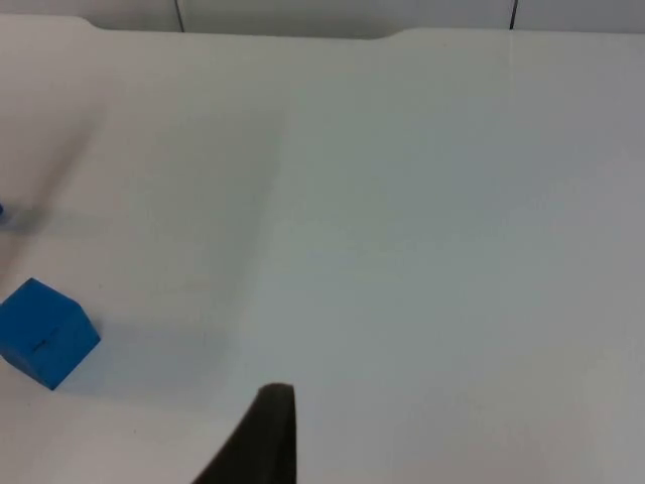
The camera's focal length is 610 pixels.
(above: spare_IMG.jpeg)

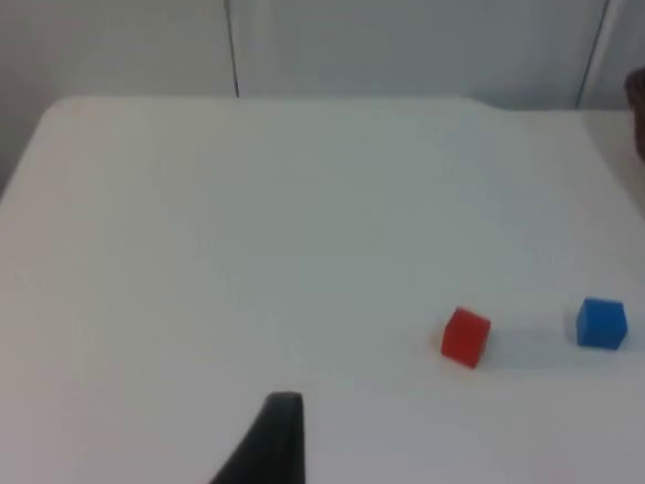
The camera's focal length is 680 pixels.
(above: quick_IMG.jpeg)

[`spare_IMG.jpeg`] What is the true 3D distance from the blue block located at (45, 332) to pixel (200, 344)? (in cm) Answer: ~10.6 centimeters
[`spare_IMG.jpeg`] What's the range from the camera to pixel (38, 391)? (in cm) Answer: ~44.6 centimeters
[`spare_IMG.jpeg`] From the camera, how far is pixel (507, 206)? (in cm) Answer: ~53.9 centimeters
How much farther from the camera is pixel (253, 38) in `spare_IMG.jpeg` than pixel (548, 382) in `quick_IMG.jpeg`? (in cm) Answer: 22.2 centimeters
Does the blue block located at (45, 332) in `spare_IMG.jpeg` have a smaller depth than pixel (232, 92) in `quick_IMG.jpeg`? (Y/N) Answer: Y
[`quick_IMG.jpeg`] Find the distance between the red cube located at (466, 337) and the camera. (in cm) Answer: ~51.3 centimeters
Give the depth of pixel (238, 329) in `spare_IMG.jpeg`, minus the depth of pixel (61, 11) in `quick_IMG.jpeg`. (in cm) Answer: -24.6 centimeters
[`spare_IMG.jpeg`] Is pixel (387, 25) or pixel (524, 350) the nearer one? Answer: Pixel (524, 350)
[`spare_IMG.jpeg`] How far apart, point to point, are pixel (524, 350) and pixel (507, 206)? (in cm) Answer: ~14.7 centimeters
